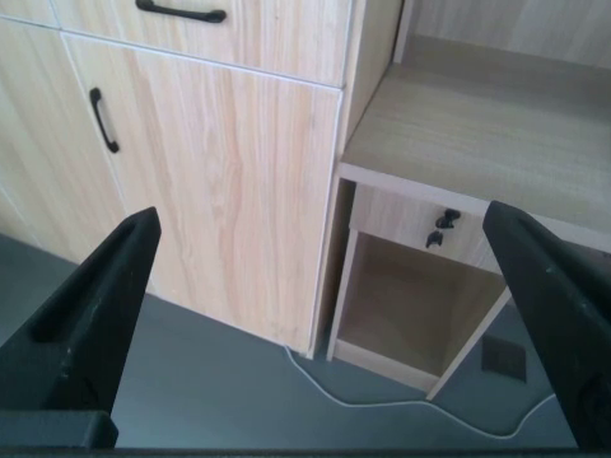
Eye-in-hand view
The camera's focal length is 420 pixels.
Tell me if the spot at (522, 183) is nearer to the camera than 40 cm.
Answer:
No
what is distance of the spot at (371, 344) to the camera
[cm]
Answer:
95.4 cm
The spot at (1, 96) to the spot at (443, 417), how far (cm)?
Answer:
114.0 cm
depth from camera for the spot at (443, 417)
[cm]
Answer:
96.3 cm
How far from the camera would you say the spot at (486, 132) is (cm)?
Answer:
62.2 cm
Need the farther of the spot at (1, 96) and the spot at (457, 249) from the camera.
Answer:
The spot at (1, 96)
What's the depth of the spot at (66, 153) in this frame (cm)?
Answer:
79.4 cm
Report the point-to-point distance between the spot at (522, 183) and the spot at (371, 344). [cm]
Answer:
52.9 cm
